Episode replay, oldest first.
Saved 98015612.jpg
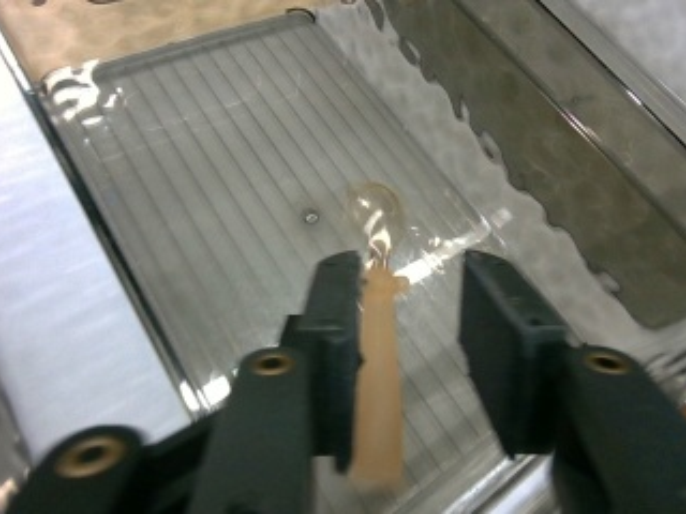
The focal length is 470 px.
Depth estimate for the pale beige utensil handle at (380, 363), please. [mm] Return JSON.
{"value_mm": 177}

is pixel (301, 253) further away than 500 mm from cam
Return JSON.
{"value": false}

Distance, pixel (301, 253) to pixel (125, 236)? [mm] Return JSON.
{"value_mm": 73}

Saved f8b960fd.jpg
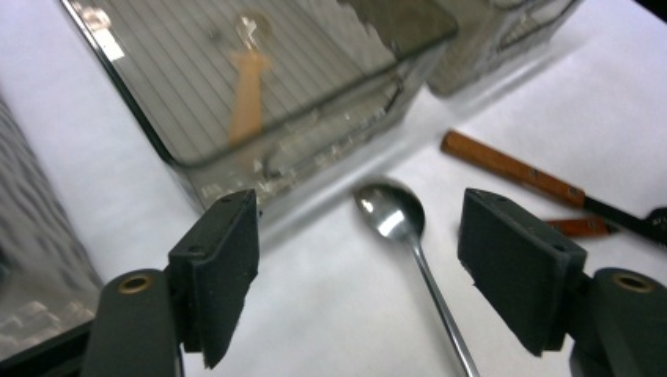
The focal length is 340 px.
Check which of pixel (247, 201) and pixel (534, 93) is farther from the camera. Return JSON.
{"value": "pixel (534, 93)"}

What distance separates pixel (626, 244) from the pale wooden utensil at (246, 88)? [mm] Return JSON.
{"value_mm": 272}

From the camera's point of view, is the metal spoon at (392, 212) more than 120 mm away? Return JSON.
{"value": true}

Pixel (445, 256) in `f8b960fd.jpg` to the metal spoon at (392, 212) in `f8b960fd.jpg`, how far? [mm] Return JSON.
{"value_mm": 41}

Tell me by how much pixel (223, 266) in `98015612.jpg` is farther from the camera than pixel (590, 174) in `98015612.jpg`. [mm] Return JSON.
{"value_mm": 36}

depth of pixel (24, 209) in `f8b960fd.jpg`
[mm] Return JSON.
{"value_mm": 134}

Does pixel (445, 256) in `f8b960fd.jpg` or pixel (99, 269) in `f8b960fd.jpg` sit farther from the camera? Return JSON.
{"value": "pixel (445, 256) in `f8b960fd.jpg`"}

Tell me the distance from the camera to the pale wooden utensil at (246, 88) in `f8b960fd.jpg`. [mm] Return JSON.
{"value_mm": 227}

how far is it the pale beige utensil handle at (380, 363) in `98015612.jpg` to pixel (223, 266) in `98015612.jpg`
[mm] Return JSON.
{"value_mm": 77}

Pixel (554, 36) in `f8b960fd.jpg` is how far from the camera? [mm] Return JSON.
{"value_mm": 307}

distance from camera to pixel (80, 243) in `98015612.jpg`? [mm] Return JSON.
{"value_mm": 196}

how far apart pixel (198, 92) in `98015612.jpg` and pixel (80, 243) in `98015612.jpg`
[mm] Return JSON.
{"value_mm": 95}

